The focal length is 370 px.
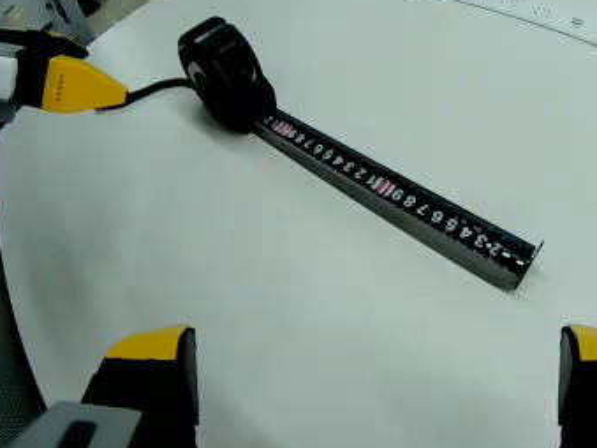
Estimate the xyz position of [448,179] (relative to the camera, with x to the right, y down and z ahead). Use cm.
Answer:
(9.9, -2.9, 23.3)

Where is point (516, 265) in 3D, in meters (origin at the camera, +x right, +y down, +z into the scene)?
(0.114, 0.026, 0.175)

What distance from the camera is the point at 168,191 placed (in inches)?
11.65

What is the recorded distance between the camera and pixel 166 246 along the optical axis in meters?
0.267

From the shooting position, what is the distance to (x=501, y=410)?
0.155 metres

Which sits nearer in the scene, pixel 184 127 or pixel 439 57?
pixel 439 57

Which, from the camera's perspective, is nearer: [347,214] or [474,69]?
[347,214]

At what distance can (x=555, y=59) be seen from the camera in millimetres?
262

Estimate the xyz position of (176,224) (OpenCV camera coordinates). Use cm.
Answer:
(-9.3, 0.3, 27.4)

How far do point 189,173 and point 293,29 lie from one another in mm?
217

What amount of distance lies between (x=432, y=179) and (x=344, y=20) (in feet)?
0.800

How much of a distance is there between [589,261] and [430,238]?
0.102 meters

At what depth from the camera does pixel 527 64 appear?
26.8 centimetres

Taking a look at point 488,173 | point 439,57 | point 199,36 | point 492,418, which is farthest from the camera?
point 439,57

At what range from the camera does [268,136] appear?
290mm

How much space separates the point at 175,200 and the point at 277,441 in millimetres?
191

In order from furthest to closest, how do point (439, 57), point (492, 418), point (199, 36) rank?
point (439, 57)
point (199, 36)
point (492, 418)

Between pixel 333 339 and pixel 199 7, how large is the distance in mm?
525

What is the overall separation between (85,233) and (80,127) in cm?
18.0

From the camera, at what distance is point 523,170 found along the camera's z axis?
0.218m

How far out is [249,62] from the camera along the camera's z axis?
0.270m

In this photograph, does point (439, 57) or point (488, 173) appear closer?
point (488, 173)

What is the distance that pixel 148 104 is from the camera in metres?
0.378
